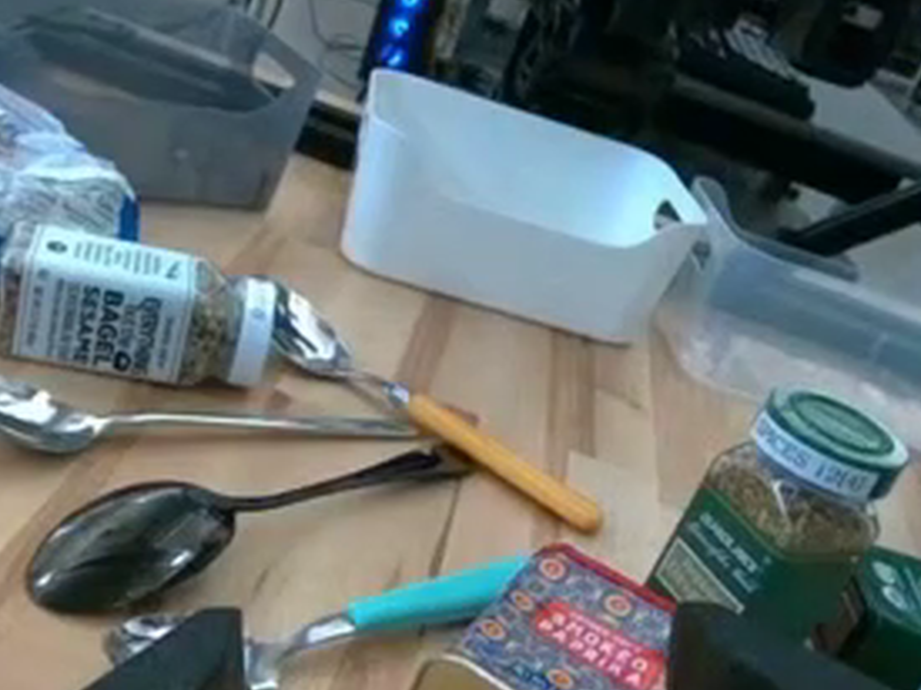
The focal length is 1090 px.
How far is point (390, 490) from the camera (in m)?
0.423
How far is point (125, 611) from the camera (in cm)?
32.4
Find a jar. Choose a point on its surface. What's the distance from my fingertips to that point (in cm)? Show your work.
Where the fingertips would meet: at (465, 649), depth ≈ 11.0 cm
Jar: at (122, 309), depth ≈ 41.5 cm
Forward = object depth - fingertip depth = 41.5 - 11.0 = 30.5 cm
Right of the fingertips ≈ -10.3 cm
Down from the fingertips ≈ -7.6 cm
Distance = sqrt(forward^2 + right^2 + down^2) = sqrt(30.5^2 + (-10.3)^2 + (-7.6)^2) = 33.1 cm
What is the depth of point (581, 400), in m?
0.547
